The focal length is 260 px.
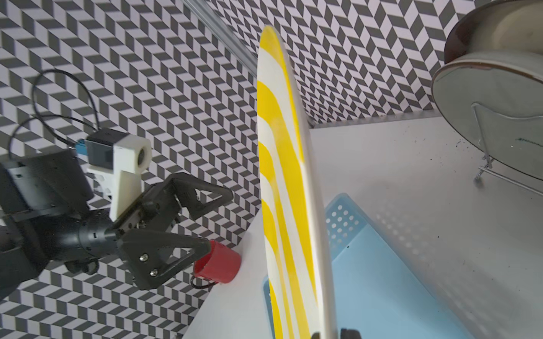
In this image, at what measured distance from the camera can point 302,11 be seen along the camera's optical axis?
49.2 cm

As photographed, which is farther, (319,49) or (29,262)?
(319,49)

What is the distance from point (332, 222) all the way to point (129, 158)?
11.45 inches

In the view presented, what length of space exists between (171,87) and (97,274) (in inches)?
17.30

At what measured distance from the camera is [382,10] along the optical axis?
0.38 meters

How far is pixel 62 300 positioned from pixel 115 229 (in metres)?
0.47

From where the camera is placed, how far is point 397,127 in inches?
19.64

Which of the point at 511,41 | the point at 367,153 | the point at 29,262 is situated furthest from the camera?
the point at 367,153

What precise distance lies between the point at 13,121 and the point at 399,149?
73.2 centimetres

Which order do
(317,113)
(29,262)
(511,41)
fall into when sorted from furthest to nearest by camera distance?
(317,113) → (29,262) → (511,41)

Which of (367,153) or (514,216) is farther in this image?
(367,153)

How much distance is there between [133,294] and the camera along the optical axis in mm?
677

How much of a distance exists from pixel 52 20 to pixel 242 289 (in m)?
0.63

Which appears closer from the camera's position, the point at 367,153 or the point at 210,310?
the point at 367,153

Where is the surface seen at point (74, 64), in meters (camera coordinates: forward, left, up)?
(0.606, 0.389, 0.193)

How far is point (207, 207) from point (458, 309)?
0.35 meters

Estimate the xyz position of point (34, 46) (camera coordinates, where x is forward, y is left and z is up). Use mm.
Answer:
(578, 435, 210)

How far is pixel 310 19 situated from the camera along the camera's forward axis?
49.6 centimetres

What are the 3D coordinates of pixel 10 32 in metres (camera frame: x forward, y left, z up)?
(0.564, 0.459, 0.226)

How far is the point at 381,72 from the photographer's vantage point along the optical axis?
0.47m

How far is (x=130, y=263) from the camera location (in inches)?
11.53

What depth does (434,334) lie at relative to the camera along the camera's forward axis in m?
0.26

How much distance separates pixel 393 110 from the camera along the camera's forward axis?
0.53 metres
